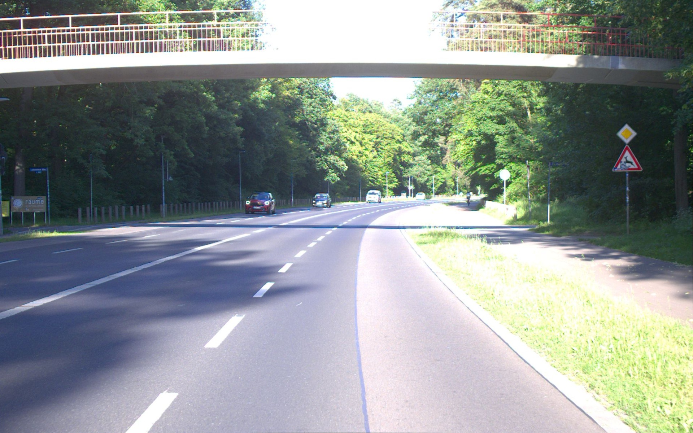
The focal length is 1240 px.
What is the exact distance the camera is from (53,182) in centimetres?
7403

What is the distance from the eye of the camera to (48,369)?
10.8 m

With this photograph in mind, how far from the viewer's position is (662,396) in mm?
9337

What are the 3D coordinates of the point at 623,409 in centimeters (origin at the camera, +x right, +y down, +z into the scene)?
(202, 142, 895)

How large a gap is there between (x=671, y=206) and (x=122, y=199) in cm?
4079

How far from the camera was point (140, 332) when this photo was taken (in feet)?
44.7

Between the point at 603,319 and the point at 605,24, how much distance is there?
33.6 m

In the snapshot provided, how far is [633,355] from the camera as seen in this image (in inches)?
439

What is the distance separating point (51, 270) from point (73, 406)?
15031mm

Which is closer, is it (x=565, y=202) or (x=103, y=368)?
(x=103, y=368)

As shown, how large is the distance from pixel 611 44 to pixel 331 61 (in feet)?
34.9

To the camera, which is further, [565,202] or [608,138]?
[565,202]

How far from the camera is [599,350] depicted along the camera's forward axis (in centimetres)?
1161

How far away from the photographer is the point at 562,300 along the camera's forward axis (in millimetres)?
16029

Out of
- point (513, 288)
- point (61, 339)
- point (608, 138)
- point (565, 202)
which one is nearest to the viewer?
point (61, 339)

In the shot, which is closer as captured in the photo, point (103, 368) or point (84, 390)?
point (84, 390)

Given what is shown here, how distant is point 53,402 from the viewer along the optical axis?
902 cm

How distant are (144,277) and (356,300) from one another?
5.67m

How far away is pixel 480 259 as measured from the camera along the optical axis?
27.5 m

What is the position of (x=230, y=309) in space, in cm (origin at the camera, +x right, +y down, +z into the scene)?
(-150, 128, 1627)

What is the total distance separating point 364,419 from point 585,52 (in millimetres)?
37673

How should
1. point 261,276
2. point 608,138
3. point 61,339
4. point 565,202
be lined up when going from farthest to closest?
point 565,202 > point 608,138 > point 261,276 > point 61,339

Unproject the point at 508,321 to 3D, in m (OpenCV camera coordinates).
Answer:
(2.02, 1.34, 15.20)
